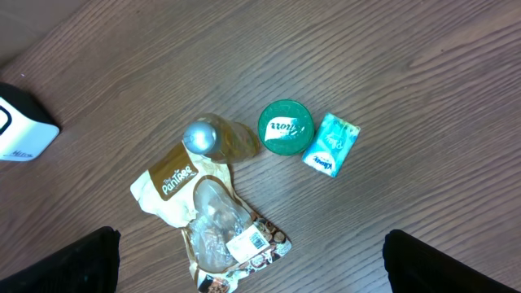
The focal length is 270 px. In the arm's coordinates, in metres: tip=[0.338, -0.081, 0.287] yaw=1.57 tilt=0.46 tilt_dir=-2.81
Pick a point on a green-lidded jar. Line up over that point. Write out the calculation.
Green-lidded jar: at (286, 126)
Where the gripper would land: (291, 170)
Gap right in the picture ≈ -0.001 m
Gap up in the picture ≈ 0.058 m
Picture right, in the arm's axes = (cos(yaw), sin(yaw)) = (cos(1.57), sin(1.57)) = (0.001, 1.000)
Picture up, in the arm's axes = (-sin(yaw), cos(yaw)) = (-1.000, 0.001)
Move = gap right · picture right + gap up · picture up = -0.001 · (0.001, 1.000) + 0.058 · (-1.000, 0.001) = (-0.058, -0.001) m
Target = tip + move = (0.338, -0.081) + (-0.058, -0.001) = (0.280, -0.082) m
Distance to move = √((-0.058)² + (-0.001)²) = 0.058 m
Already lined up (within 0.02 m)? 0.058 ≥ 0.02, so no
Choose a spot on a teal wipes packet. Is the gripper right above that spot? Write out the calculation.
Teal wipes packet: at (335, 138)
Where the gripper would land: (291, 170)
Gap right in the picture ≈ 0.060 m
Gap up in the picture ≈ 0.046 m
Picture right, in the arm's axes = (cos(yaw), sin(yaw)) = (cos(1.57), sin(1.57)) = (0.001, 1.000)
Picture up, in the arm's axes = (-sin(yaw), cos(yaw)) = (-1.000, 0.001)
Move = gap right · picture right + gap up · picture up = 0.060 · (0.001, 1.000) + 0.046 · (-1.000, 0.001) = (-0.046, 0.060) m
Target = tip + move = (0.338, -0.081) + (-0.046, 0.060) = (0.292, -0.021) m
Distance to move = √((-0.046)² + 0.060²) = 0.076 m
Lined up (within 0.02 m)? 0.076 ≥ 0.02, so no
